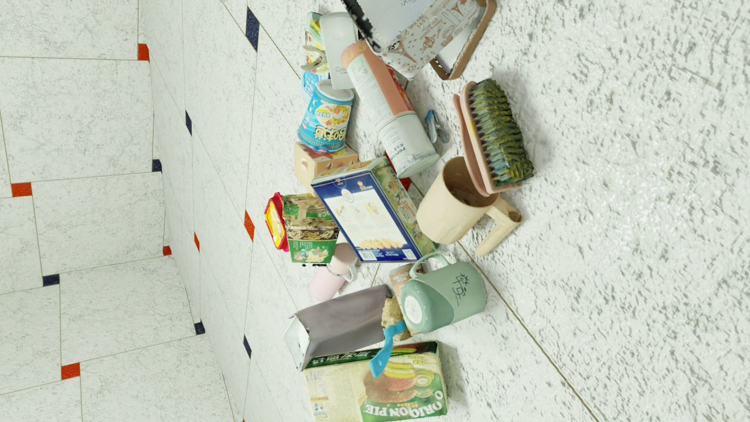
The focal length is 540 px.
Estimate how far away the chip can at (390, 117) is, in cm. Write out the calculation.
Opposite edges: (356, 42), (421, 171)
True span across the view ≈ 22.4 cm
Span in pixels = √((421 − 356)² + (171 − 42)²) = 144 px
Depth = focal length × true span ÷ span in pixels = 540 × 22.4 ÷ 144 = 84.0 cm
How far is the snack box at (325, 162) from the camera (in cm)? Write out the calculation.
Opposite edges: (294, 161), (358, 161)
True span across the view ≈ 12.6 cm
Span in pixels = 358 − 294 = 64 px
Depth = focal length × true span ÷ span in pixels = 540 × 12.6 ÷ 64 = 106.3 cm
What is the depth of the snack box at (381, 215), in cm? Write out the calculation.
Opposite edges: (347, 166), (407, 262)
True span across the view ≈ 19.0 cm
Span in pixels = √((407 − 347)² + (262 − 166)²) = 113 px
Depth = focal length × true span ÷ span in pixels = 540 × 19.0 ÷ 113 = 90.8 cm
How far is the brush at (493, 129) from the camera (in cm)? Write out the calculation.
Opposite edges: (469, 81), (508, 190)
True span across the view ≈ 14.5 cm
Span in pixels = √((508 − 469)² + (190 − 81)²) = 116 px
Depth = focal length × true span ÷ span in pixels = 540 × 14.5 ÷ 116 = 67.5 cm
